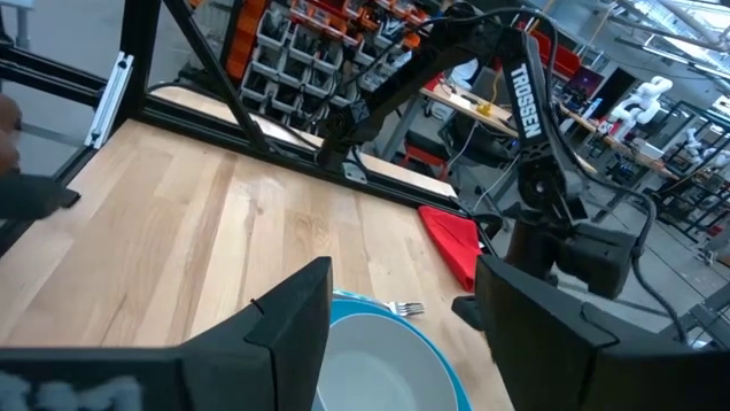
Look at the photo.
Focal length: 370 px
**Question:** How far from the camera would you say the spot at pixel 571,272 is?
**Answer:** Roughly 43.0 cm from the viewpoint.

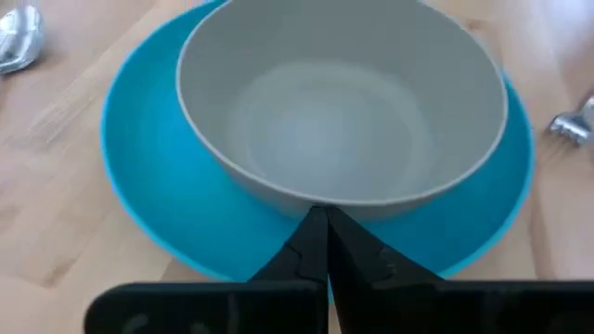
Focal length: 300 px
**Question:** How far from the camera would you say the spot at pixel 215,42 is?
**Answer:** Roughly 17.0 cm from the viewpoint.

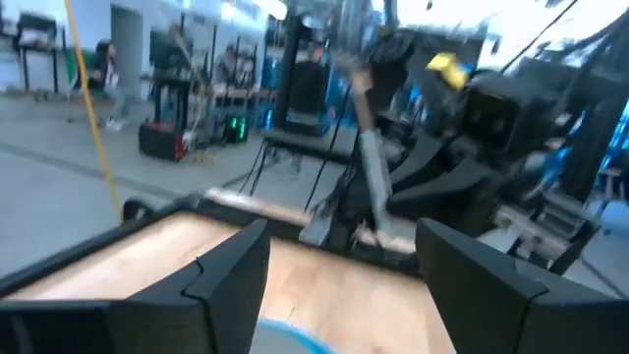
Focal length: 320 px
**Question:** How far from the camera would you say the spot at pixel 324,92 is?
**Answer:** Roughly 105.2 cm from the viewpoint.

